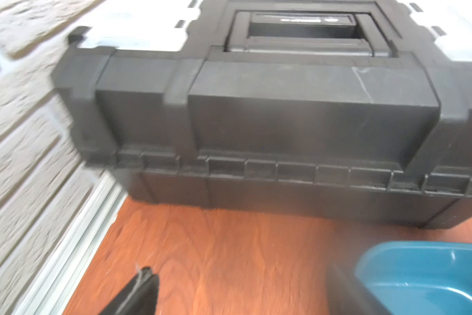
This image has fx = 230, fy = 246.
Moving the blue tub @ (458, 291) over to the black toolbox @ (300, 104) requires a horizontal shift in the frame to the left.
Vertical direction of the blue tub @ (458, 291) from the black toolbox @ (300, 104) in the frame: down
